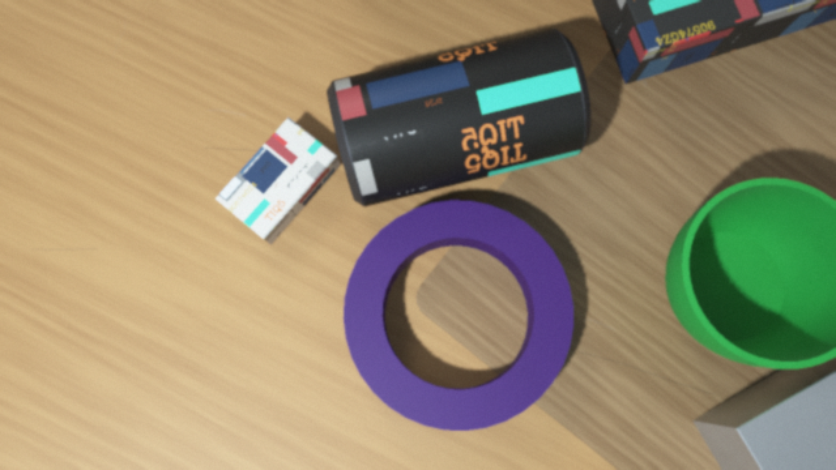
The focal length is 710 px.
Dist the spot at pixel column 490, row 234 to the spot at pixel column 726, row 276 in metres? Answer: ~0.128 m
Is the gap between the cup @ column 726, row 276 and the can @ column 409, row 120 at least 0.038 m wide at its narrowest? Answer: Yes
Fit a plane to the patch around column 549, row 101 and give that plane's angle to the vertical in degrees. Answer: ~67°
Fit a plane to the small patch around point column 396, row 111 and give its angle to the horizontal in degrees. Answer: ~2°
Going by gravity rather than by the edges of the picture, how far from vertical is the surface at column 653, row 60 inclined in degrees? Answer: ~0°
